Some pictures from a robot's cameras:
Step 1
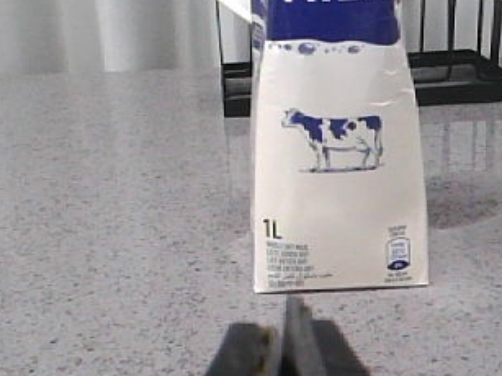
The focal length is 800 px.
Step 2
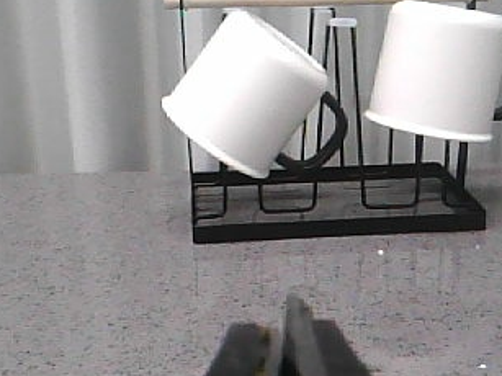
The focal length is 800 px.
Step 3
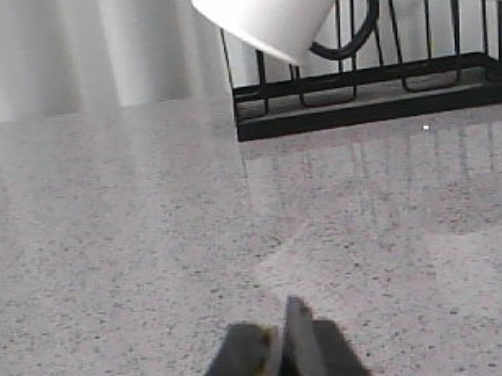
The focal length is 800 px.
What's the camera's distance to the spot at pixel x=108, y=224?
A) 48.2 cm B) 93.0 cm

A) 48.2 cm

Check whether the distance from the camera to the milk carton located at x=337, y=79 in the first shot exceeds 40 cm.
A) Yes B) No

B) No

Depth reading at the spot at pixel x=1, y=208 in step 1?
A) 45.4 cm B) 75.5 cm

A) 45.4 cm

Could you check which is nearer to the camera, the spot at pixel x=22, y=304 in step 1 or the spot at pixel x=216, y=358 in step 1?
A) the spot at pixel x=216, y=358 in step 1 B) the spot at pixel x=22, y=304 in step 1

A) the spot at pixel x=216, y=358 in step 1

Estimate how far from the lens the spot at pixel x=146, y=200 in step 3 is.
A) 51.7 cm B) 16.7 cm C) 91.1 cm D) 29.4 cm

A) 51.7 cm

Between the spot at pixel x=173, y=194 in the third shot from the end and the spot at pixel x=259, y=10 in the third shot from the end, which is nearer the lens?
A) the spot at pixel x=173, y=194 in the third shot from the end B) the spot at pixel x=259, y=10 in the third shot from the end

B) the spot at pixel x=259, y=10 in the third shot from the end

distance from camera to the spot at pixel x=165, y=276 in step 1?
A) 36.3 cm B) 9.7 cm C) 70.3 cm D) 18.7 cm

A) 36.3 cm

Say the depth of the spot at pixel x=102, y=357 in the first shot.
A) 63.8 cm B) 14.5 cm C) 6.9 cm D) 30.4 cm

D) 30.4 cm

